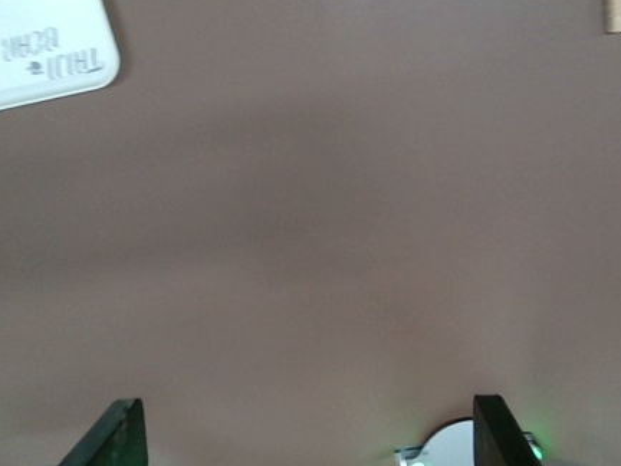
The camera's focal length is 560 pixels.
In this photo, of the surface at (x=52, y=102) and the surface at (x=600, y=400), the more distant one is the surface at (x=600, y=400).
From where the picture was taken, the surface at (x=446, y=380) is about 29.6 inches away.
Seen from the camera, of the surface at (x=611, y=192) and the surface at (x=235, y=358) the further one is the surface at (x=235, y=358).
